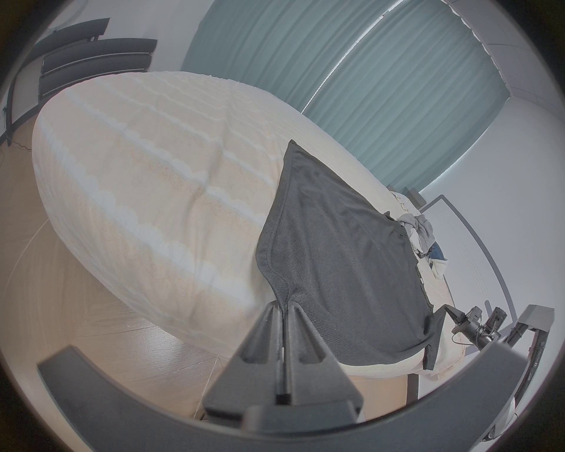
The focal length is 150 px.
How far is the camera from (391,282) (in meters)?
0.227

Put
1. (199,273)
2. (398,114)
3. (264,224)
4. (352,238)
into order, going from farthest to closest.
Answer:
(398,114)
(352,238)
(264,224)
(199,273)

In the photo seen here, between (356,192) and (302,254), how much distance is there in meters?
0.310

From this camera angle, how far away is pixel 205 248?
0.372ft

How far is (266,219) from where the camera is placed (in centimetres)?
15.9

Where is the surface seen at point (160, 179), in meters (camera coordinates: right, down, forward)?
(-0.114, -0.043, 0.116)

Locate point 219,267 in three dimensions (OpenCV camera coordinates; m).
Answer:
(-0.049, 0.033, 0.113)

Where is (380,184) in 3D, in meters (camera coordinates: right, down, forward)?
(0.872, -0.368, 1.180)

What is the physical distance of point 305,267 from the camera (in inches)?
5.61

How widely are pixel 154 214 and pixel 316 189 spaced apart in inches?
8.81

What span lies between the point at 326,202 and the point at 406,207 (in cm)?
139.8

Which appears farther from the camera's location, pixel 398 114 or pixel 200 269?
pixel 398 114

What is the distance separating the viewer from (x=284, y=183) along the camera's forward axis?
212mm

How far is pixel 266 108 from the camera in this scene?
1.627 feet

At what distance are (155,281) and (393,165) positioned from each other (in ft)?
6.780

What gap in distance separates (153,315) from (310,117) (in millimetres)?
1759

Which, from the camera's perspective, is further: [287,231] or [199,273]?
[287,231]

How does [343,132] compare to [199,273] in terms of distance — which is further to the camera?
[343,132]

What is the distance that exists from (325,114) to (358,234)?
1567mm

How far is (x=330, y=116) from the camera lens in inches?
50.68

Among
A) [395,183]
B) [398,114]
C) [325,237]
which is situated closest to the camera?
[325,237]

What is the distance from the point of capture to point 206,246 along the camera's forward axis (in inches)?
4.52

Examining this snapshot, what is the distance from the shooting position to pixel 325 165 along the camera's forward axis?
344 mm
